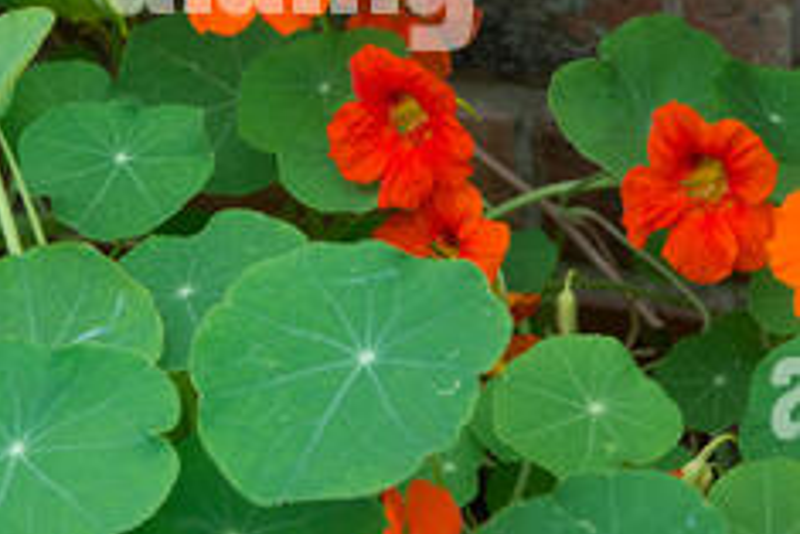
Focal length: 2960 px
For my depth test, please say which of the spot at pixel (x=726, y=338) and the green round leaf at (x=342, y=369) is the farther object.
spot at pixel (x=726, y=338)

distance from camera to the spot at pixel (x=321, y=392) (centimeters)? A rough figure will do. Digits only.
89

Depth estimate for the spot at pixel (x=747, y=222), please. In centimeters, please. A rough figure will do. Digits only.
102

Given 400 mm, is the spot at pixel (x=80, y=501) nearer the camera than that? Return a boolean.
false

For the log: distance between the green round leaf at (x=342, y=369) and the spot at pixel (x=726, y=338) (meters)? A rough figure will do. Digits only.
0.23

